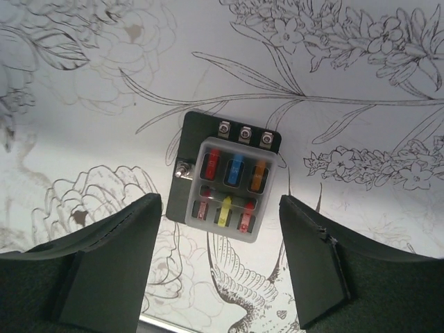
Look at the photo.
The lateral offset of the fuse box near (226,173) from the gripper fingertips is 7 mm to the right.
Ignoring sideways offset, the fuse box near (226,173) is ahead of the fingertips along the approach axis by 29 mm.
